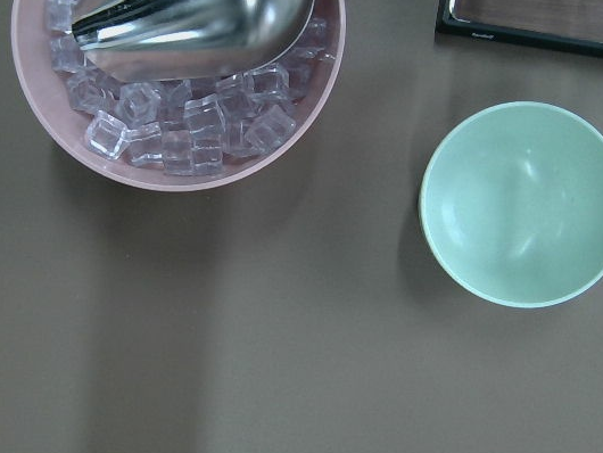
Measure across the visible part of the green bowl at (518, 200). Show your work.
Physical size ≈ 13.6 cm
Edge pixels: (517, 103), (517, 306)
Size in the image = 306 - 103 = 203 px
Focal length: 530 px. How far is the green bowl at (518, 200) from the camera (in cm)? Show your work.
Depth = focal length * physical size / size in the image = 530 * 13.6 / 203 = 35.5 cm
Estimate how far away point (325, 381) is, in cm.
40.2
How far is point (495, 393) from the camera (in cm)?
39.9
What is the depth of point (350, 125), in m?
0.409
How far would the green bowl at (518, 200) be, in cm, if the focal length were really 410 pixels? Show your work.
Depth = focal length * physical size / size in the image = 410 * 13.6 / 203 = 27.5 cm
